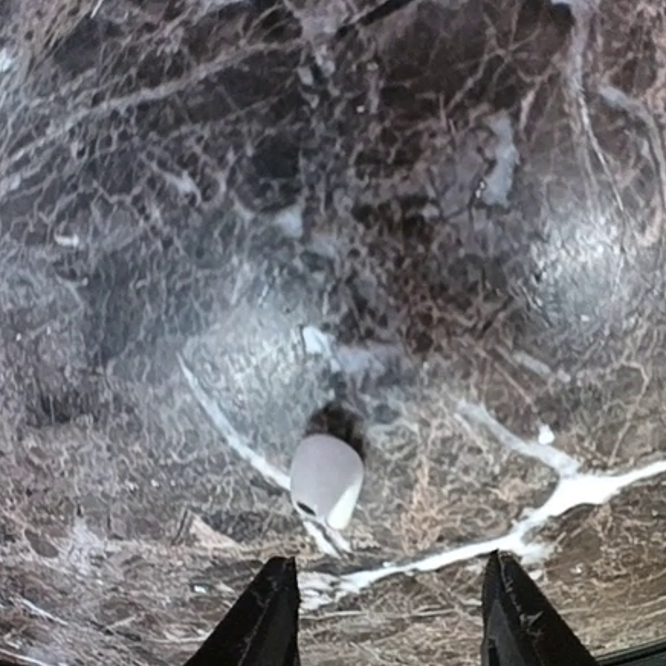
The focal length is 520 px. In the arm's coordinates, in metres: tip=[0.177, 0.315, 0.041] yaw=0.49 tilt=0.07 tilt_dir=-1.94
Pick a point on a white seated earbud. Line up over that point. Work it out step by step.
White seated earbud: at (327, 466)
Where the gripper would land: (397, 476)
Offset right in the image ≈ -0.014 m
Offset up in the image ≈ 0.012 m
Image right, in the arm's axes = (cos(yaw), sin(yaw)) = (cos(0.49), sin(0.49)) = (0.882, 0.471)
Image up, in the arm's axes = (-sin(yaw), cos(yaw)) = (-0.471, 0.882)
Move = offset right * image right + offset up * image up = -0.014 * (0.882, 0.471) + 0.012 * (-0.471, 0.882) = (-0.018, 0.004) m
Goal = tip + move = (0.177, 0.315) + (-0.018, 0.004) = (0.159, 0.319) m
Distance to move = sqrt((-0.018)^2 + 0.004^2) = 0.018 m
Lined up before moving (within 0.02 m)? 0.018 < 0.02, so yes
